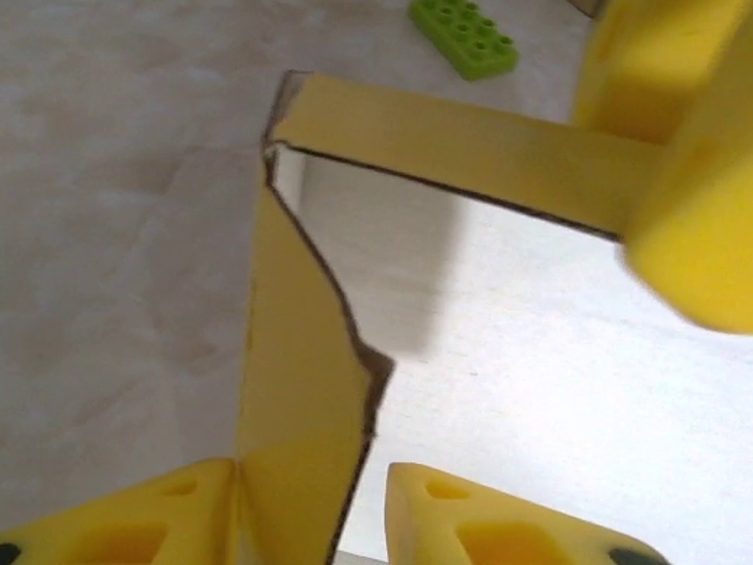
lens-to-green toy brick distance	30 centimeters
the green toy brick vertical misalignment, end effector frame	up: 6 centimeters
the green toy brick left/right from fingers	right: 8 centimeters
